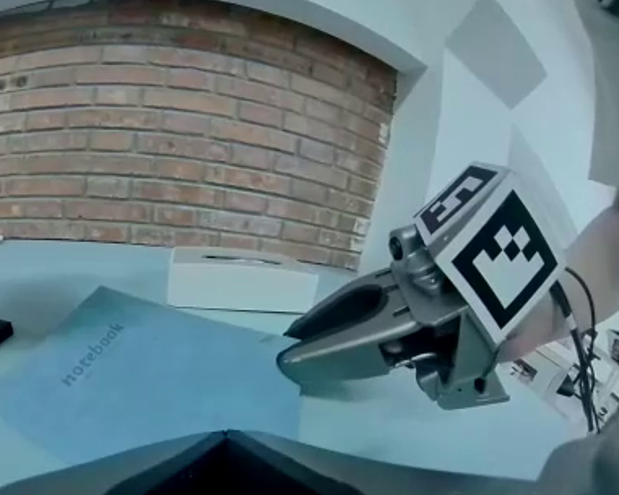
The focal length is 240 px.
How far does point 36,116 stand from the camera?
0.354 m

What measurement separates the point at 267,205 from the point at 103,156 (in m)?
0.441

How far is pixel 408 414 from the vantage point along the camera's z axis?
0.194m

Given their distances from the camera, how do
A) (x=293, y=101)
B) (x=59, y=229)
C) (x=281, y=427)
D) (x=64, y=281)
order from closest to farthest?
(x=281, y=427) < (x=64, y=281) < (x=59, y=229) < (x=293, y=101)

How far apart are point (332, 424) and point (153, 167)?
0.634 metres

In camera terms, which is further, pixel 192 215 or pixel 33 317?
pixel 192 215

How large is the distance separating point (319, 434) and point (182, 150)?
0.638 metres

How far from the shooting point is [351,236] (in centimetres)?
83.0

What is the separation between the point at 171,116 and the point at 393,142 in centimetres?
65.1

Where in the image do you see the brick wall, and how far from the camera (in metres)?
(164, 122), 0.521 metres

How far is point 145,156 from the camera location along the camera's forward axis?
0.511 metres

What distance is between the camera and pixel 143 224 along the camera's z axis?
533mm

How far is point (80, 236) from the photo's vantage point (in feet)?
1.487

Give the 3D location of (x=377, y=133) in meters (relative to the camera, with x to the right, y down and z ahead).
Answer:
(0.223, -0.357, 0.804)

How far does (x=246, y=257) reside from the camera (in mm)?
364

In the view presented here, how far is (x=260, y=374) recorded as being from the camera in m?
0.160

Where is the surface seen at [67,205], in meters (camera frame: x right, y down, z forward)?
(-0.573, -0.148, 0.428)

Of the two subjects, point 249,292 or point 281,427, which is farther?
point 249,292

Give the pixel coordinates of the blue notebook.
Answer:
(147,365)
